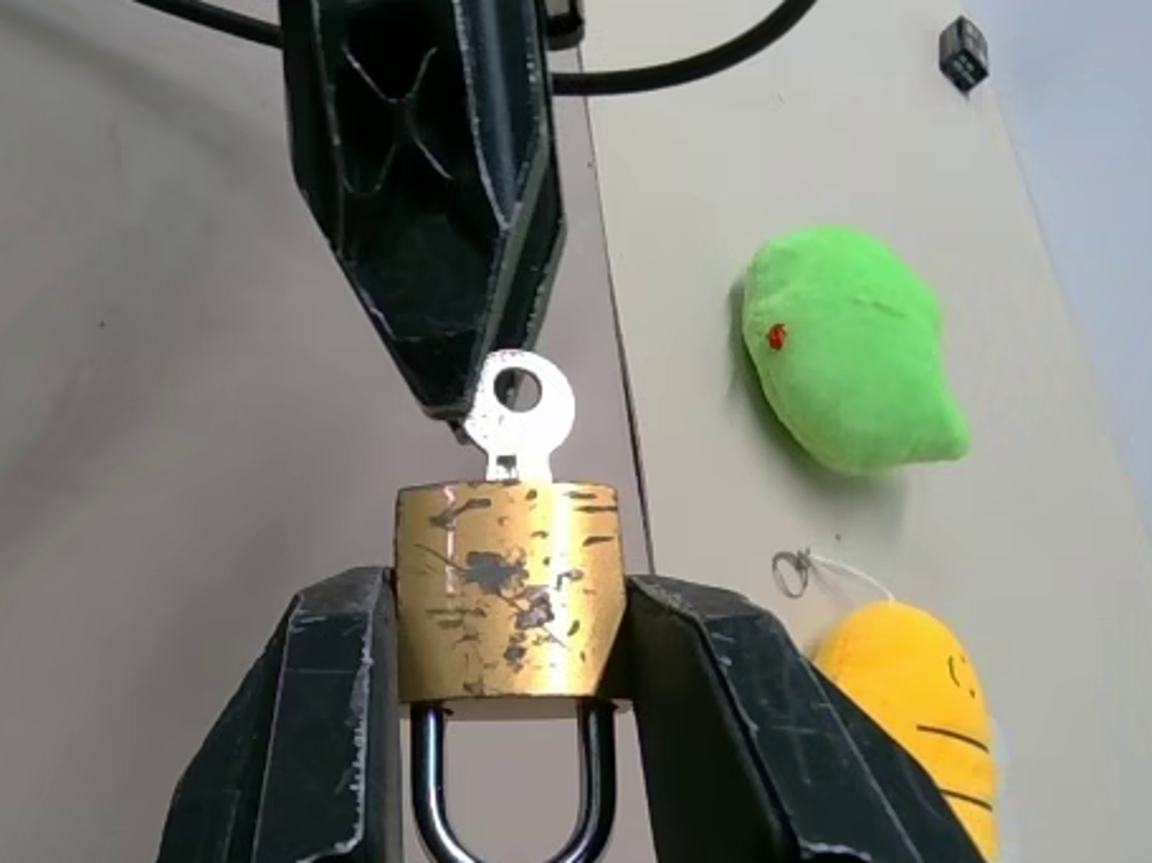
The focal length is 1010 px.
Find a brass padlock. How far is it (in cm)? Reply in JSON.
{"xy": [510, 593], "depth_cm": 9.8}
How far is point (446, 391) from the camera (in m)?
0.106
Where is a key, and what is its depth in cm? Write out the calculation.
Location: (522, 413)
Opposite edges: (475, 404), (569, 435)
Size in pixels = √((569 − 475)² + (435 − 404)²) = 99 px
Actual size ≈ 1.1 cm
Depth = focal length × actual size / size in pixels = 1010 × 1.1 / 99 = 11.2 cm
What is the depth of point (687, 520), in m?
0.318
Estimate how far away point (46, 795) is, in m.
0.188
